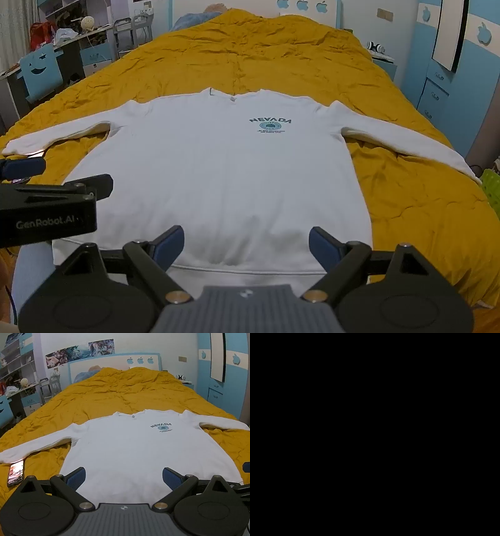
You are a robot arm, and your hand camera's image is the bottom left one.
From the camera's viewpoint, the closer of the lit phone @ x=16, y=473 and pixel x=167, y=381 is the lit phone @ x=16, y=473.
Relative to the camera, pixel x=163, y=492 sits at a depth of 0.24 metres.
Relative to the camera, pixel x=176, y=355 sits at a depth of 1.79 metres.
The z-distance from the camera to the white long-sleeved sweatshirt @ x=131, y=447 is 0.41 metres.
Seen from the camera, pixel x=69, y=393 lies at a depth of 1.21 metres.
